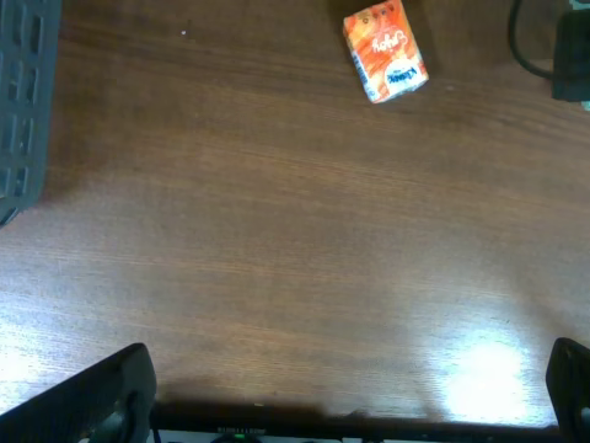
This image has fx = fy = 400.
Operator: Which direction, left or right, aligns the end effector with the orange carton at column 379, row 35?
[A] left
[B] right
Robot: [B] right
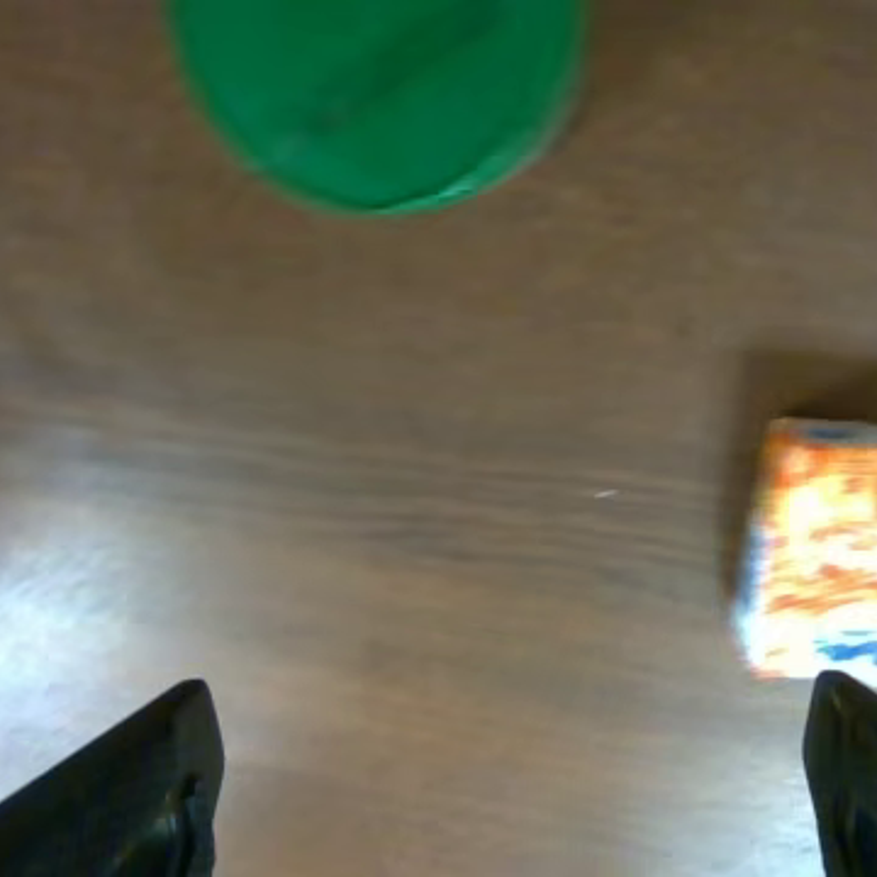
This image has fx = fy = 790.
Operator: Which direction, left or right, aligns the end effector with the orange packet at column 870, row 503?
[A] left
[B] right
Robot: [B] right
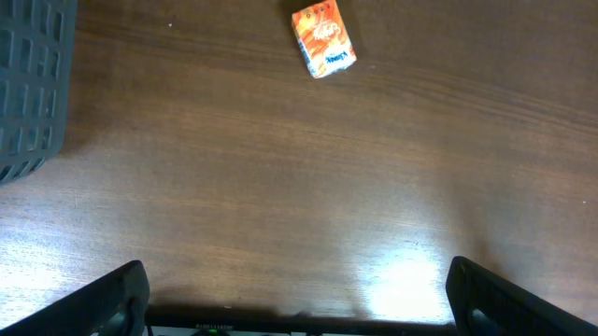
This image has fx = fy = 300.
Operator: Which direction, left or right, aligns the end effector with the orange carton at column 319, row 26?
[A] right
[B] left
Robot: [A] right
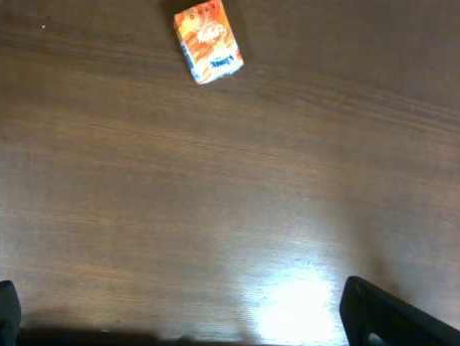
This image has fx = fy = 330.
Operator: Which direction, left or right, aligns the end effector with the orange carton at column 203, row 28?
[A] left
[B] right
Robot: [B] right
